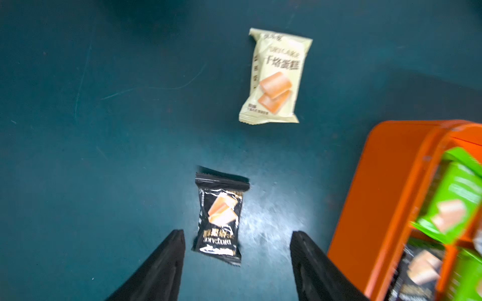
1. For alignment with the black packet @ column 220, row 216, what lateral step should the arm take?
0.017 m left.
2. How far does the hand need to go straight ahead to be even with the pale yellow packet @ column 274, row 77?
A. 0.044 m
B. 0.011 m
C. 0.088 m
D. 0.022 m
C
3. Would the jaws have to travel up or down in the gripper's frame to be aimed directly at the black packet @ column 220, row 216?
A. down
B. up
A
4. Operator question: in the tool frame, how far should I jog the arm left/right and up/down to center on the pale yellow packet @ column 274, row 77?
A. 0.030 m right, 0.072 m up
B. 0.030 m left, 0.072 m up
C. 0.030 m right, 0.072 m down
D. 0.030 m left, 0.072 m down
A
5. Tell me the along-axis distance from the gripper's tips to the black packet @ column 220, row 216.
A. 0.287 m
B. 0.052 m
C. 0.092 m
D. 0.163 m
B
